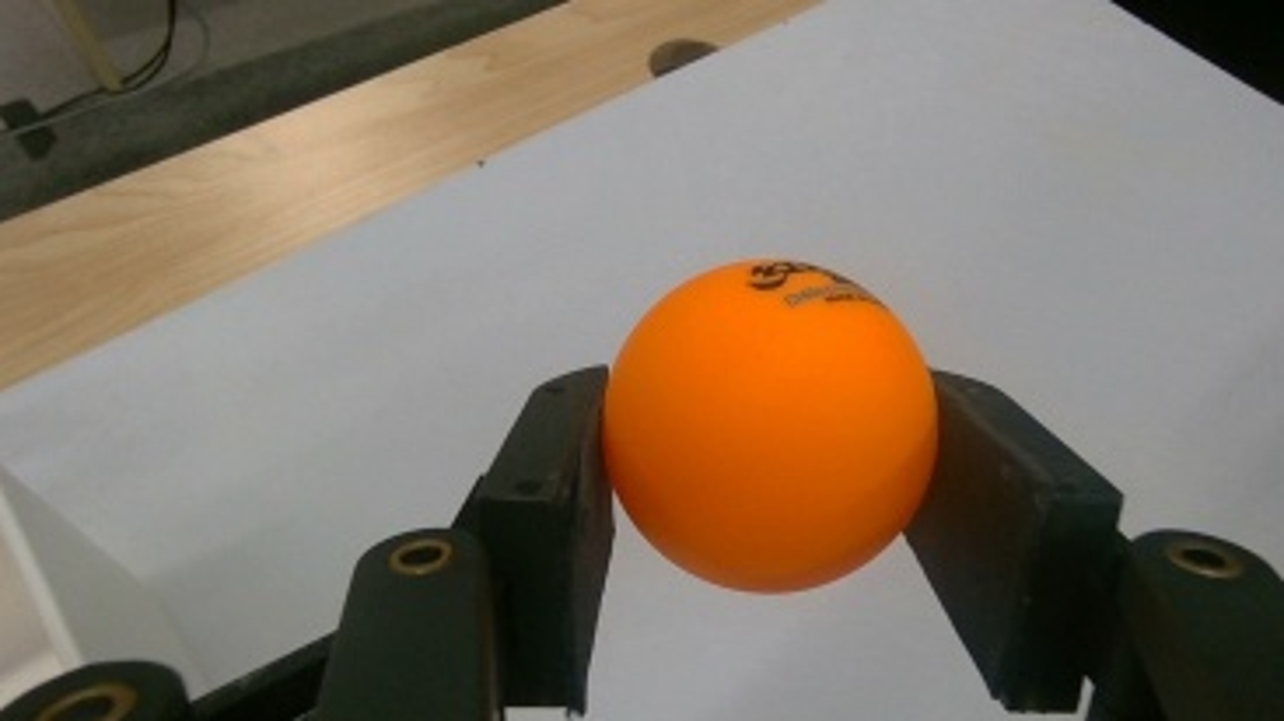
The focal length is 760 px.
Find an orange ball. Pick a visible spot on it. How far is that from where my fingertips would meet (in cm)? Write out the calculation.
Where the fingertips would meet: pixel (750, 433), depth: about 11.2 cm
Orange ball: pixel (771, 428), depth: about 8.3 cm
Forward = object depth - fingertip depth = 8.3 - 11.2 = -2.9 cm
Right of the fingertips: about 0.0 cm
Down from the fingertips: about -0.1 cm
Total distance = sqrt(forward^2 + right^2 + down^2) = sqrt((-2.9)^2 + 0.0^2 + (-0.1)^2) = 2.9 cm
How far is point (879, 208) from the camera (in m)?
0.35
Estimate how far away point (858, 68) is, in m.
0.41
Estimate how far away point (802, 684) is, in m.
0.24
